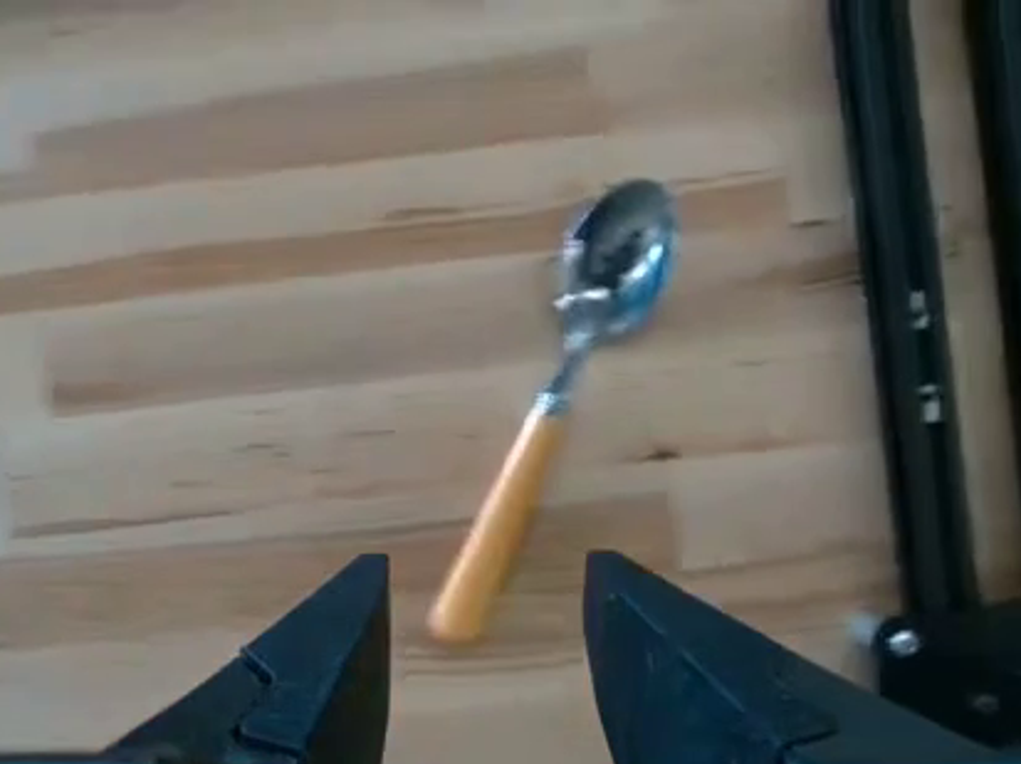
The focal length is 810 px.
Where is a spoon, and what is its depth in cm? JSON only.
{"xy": [616, 250], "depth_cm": 32.4}
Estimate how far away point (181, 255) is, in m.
0.322
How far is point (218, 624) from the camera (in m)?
0.323
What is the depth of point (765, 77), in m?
0.325
